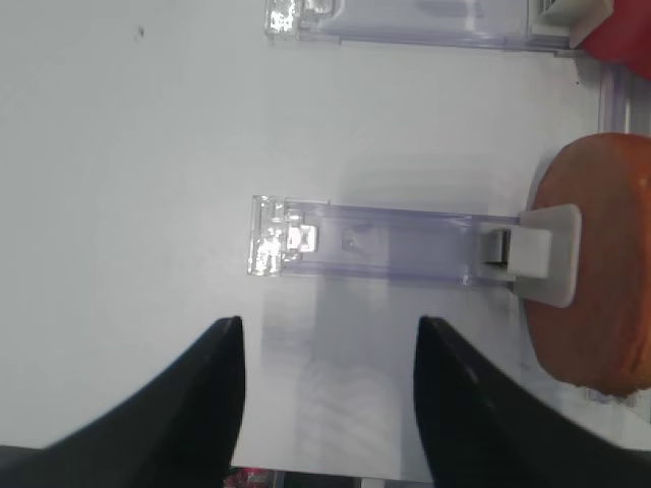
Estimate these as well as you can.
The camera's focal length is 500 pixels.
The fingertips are 11.9 cm off the tabletop.
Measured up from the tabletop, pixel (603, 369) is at 8.0 cm.
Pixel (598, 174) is 7.1 cm above the tabletop.
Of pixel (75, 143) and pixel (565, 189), pixel (75, 143) is lower.
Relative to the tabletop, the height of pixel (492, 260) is 2.8 cm.
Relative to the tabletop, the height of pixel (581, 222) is 6.2 cm.
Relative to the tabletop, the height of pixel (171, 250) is 0.0 cm.
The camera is 24.1 cm above the tabletop.
